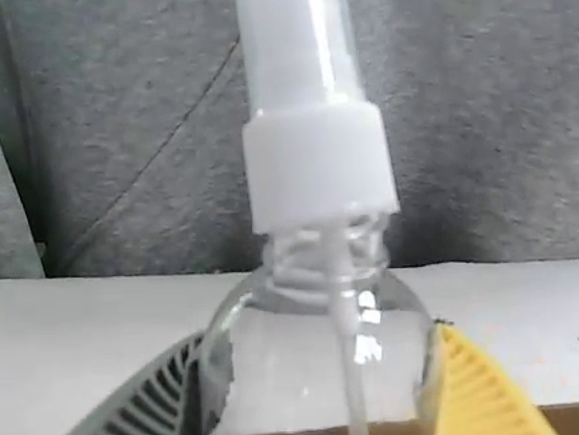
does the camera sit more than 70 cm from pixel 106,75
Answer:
no
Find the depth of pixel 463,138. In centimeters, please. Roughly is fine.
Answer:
31 cm
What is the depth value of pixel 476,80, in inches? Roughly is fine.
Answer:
12 in
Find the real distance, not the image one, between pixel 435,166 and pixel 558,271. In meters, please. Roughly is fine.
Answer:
0.10 m
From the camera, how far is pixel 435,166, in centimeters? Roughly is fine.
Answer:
32 cm
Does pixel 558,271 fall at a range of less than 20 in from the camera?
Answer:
yes
